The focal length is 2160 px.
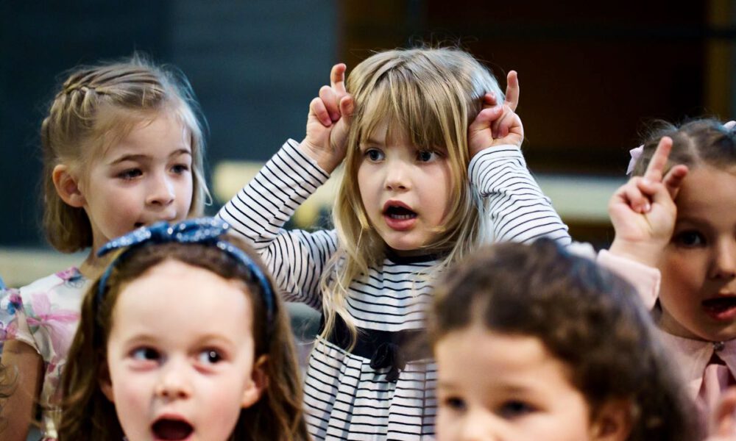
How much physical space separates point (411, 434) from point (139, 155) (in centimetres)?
106

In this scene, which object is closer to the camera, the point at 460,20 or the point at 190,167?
the point at 190,167

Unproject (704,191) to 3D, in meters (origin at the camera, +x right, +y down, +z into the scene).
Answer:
(0.55, -0.05, 3.54)

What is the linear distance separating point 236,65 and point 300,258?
17.7 ft

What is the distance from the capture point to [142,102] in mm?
4789

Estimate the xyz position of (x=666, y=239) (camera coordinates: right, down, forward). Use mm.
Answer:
(470, 31, 3402)

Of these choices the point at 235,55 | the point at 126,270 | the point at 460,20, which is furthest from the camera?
the point at 460,20

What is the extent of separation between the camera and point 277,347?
3414 mm

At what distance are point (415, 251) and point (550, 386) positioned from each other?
1672 mm

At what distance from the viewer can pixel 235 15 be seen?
32.2 feet

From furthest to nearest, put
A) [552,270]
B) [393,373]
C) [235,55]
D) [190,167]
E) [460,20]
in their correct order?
1. [460,20]
2. [235,55]
3. [190,167]
4. [393,373]
5. [552,270]

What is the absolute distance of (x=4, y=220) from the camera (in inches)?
371

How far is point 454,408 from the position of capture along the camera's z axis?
280cm

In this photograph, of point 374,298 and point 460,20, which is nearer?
point 374,298

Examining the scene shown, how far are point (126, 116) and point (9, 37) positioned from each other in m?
4.85

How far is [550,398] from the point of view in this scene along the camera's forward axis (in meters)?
2.68

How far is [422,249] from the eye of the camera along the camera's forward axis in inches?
171

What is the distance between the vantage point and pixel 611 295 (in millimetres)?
2777

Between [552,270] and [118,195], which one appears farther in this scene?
[118,195]

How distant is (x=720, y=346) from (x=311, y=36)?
6.51 meters

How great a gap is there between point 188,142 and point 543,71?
930cm

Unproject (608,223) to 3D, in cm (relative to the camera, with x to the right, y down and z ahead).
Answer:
(125, 1, 1126)

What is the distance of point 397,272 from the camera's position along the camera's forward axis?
433cm
